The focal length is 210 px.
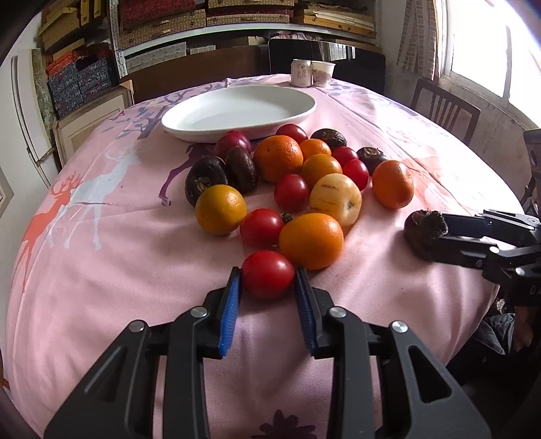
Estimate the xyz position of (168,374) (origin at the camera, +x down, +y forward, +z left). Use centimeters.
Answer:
(4.5, 4.4, 2.9)

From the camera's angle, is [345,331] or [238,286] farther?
[238,286]

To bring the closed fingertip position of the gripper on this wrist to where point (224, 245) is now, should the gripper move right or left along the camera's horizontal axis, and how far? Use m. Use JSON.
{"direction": "left", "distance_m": 0.032}

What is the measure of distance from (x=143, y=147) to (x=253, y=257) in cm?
30.1

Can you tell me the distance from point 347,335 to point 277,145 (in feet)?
0.528

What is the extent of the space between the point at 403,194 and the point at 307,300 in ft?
0.435

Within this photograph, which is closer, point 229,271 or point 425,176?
point 229,271

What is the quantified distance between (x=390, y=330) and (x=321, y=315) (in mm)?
29

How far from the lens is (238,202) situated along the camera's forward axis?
0.147 meters

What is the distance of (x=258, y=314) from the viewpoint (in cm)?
11.2

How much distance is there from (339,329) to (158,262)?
0.437 feet

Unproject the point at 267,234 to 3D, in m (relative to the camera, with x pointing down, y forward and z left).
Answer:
(0.008, 0.137, 0.000)

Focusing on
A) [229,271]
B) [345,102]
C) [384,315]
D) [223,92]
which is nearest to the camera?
[384,315]

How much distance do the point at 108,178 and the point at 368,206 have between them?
32.7cm

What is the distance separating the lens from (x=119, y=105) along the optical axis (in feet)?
2.835

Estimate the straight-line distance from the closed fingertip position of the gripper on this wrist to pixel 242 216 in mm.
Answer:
47

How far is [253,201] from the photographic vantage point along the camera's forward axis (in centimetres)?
18.3

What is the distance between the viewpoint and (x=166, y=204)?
7.40 inches

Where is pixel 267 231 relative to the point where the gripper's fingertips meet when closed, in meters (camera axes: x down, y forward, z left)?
(-0.029, 0.006, 0.000)

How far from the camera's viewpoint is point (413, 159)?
237 millimetres

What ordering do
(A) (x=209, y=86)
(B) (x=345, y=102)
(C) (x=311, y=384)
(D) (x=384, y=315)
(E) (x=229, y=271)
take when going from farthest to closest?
(A) (x=209, y=86), (B) (x=345, y=102), (E) (x=229, y=271), (D) (x=384, y=315), (C) (x=311, y=384)

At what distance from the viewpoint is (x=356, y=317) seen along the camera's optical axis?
0.231ft

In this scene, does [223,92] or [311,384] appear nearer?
[311,384]

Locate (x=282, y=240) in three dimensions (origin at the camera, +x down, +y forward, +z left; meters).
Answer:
(0.011, 0.125, -0.009)

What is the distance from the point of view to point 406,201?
0.158 metres

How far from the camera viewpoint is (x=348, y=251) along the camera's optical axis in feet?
0.458

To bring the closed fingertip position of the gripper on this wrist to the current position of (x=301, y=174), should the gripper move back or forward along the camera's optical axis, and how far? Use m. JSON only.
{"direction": "forward", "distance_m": 0.046}
